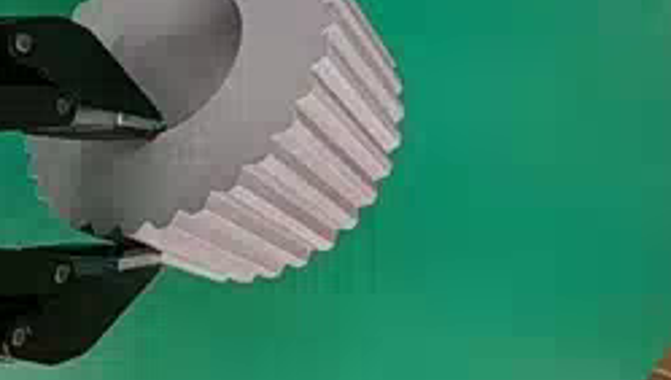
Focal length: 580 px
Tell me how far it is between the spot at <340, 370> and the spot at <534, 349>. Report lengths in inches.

6.9

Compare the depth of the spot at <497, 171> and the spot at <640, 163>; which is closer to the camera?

spot at <497, 171>

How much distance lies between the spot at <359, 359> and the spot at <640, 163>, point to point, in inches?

12.5

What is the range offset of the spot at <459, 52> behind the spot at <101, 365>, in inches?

4.0

